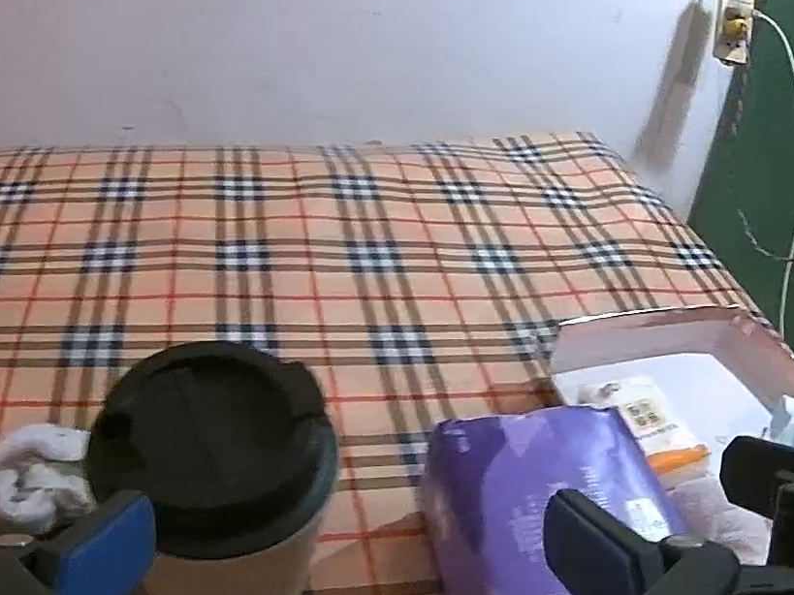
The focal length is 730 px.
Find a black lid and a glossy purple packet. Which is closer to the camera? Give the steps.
Black lid: pixel (222, 433), depth ~ 23.0 cm
Glossy purple packet: pixel (492, 472), depth ~ 29.3 cm
Comparison: 23.0 < 29.3
Closer: black lid
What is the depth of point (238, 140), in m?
1.12
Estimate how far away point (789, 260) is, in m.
0.99
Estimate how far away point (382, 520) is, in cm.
35.8
